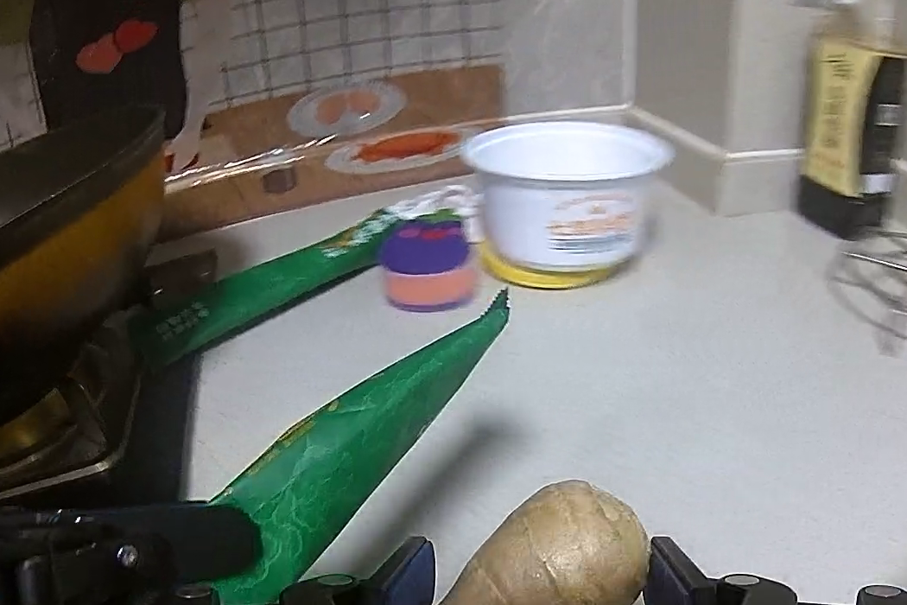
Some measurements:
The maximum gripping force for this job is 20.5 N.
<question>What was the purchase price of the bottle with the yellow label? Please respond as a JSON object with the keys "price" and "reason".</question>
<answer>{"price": null, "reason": "The purchase price of the bottle cannot be determined from the photograph."}</answer>
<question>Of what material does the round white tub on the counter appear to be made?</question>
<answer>It appears to be plastic.</answer>
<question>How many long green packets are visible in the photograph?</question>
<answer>Two long green packets are visible.</answer>
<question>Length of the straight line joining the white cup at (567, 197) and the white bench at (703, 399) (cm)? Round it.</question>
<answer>15 cm</answer>
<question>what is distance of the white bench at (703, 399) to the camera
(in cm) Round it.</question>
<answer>37 cm</answer>
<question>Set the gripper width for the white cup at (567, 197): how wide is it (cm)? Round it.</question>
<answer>12 cm</answer>
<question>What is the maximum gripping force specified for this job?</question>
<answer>20.5 N</answer>
